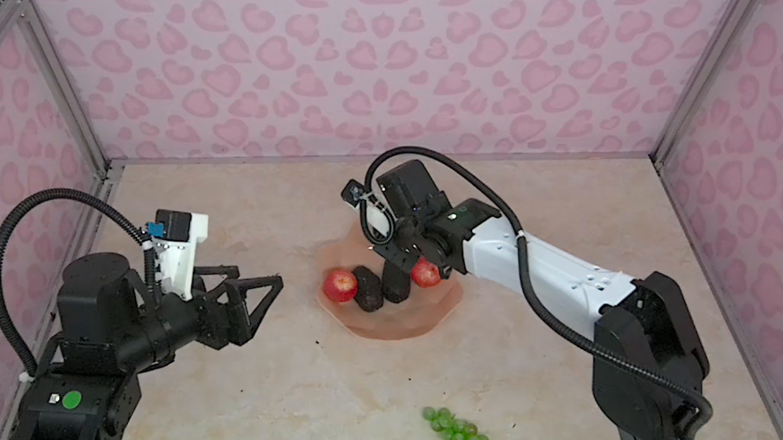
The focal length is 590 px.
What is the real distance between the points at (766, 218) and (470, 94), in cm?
54.6
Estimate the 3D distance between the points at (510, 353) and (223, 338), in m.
0.532
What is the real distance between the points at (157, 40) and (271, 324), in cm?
54.5
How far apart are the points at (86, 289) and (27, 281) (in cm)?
62.3
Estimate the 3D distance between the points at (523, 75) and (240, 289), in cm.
76.1
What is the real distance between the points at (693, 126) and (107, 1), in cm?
111.9
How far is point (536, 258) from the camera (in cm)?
59.9
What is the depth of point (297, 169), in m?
1.235
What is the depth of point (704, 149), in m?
1.138
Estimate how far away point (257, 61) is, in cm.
108.8
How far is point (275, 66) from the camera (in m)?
1.104
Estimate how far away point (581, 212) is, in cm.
115.1
